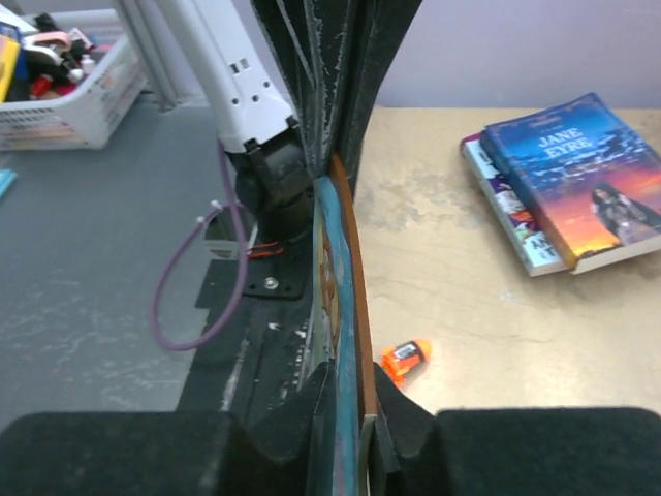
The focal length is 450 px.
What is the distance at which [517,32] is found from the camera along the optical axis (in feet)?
2.021

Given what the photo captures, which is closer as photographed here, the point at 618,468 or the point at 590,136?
the point at 618,468

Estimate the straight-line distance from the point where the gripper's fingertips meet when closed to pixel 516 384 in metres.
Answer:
0.324

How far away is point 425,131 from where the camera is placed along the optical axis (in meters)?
0.652

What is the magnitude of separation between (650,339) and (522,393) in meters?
0.144

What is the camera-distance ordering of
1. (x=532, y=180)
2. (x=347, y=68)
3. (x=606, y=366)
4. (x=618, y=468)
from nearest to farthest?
1. (x=618, y=468)
2. (x=347, y=68)
3. (x=606, y=366)
4. (x=532, y=180)

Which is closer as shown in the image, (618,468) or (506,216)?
(618,468)

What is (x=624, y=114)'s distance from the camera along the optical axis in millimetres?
626

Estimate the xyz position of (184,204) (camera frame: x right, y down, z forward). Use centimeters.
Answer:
(-19.2, -5.8, 60.2)

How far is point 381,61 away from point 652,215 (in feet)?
1.331

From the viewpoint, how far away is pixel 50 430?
0.034 meters

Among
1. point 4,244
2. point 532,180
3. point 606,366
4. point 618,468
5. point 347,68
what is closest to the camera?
point 618,468

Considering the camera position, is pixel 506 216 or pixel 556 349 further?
pixel 506 216

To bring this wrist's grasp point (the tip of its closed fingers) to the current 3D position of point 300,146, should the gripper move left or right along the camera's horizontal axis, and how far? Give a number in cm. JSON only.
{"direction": "left", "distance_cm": 3.6}

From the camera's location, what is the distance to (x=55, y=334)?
19.62 inches

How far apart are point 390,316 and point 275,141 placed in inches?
8.39

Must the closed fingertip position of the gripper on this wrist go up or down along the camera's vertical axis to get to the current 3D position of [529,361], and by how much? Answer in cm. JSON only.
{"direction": "down", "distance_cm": 7.1}

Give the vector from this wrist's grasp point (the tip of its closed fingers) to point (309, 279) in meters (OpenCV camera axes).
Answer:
(-0.029, -0.003, 0.360)

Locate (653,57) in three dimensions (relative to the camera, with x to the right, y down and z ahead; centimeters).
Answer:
(46.0, -27.2, 61.0)

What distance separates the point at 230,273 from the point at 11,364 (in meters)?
0.241

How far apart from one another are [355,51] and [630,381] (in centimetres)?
41.0

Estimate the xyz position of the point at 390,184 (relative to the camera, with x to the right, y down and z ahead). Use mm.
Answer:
(81, -84, 592)

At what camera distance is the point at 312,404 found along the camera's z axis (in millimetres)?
96

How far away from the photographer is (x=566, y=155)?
487 millimetres

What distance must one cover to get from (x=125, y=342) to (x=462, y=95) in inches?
23.09

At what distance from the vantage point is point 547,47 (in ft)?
2.047

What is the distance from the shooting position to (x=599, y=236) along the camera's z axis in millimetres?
418
